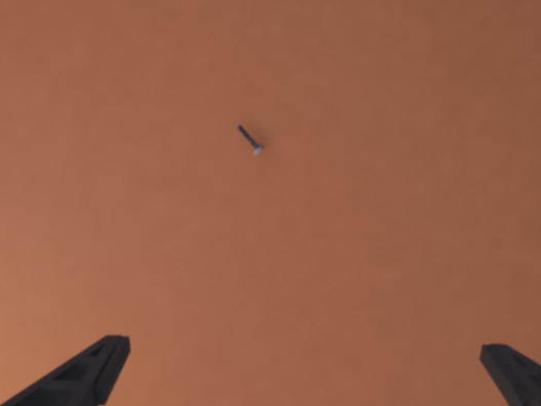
Checking: how far is the surface at <420, 359> from my camera right now? Answer in a sentence.
=> Measured from the camera, the surface at <420, 359> is 40.5 cm away.
Which object, the bolt near <251, 140> or the surface at <166, 295>, has more distance to the camera? Answer in a sentence.
=> Of the bolt near <251, 140> and the surface at <166, 295>, the one sitting further away is the surface at <166, 295>.
Pick the nearer of the surface at <330, 79> and the surface at <476, 386>. Answer in a sentence.
=> Depth-wise, of the surface at <330, 79> and the surface at <476, 386>, the nearer is the surface at <330, 79>.
Compute the depth of the surface at <364, 249> in camera coordinates. Answer in a sentence.
=> From the viewpoint of this photo, the surface at <364, 249> is 36.6 cm away.
In this picture, how far from the camera is the surface at <498, 165>? Answer in a sentence.
=> In this image, the depth of the surface at <498, 165> is roughly 34.5 cm.
What is the Euclidean distance between the surface at <420, 359> and the bolt near <251, 140>? Answer in a sentence.
=> A string stretched from the surface at <420, 359> to the bolt near <251, 140> would measure 24.6 cm.
